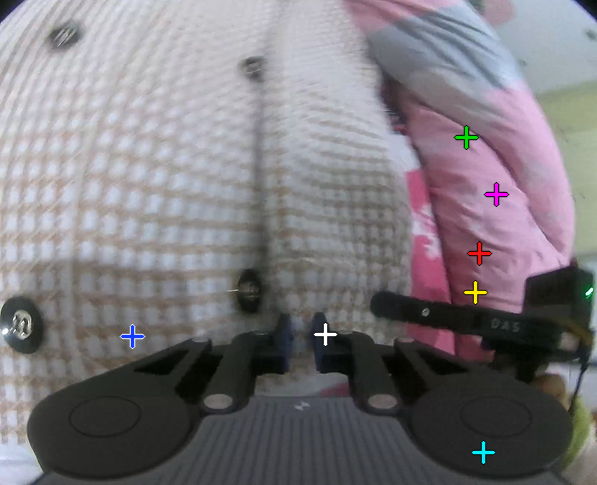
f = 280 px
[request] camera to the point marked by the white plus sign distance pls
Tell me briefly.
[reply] I'd estimate 111 mm.
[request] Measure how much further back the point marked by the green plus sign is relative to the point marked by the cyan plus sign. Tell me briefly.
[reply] By about 281 mm.
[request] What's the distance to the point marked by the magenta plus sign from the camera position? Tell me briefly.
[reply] Somewhere near 306 mm.
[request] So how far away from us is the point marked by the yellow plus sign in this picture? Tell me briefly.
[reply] About 348 mm.
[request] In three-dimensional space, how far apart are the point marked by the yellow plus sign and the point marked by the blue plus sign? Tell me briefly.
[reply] About 411 mm apart.
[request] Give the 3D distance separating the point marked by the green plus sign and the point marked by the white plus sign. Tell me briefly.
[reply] Around 363 mm.
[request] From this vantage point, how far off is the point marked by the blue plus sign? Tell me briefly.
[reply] I'd estimate 109 mm.
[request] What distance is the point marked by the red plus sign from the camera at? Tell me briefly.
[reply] 339 mm.
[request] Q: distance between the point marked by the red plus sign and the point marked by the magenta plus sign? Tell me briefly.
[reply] Around 87 mm, point to point.
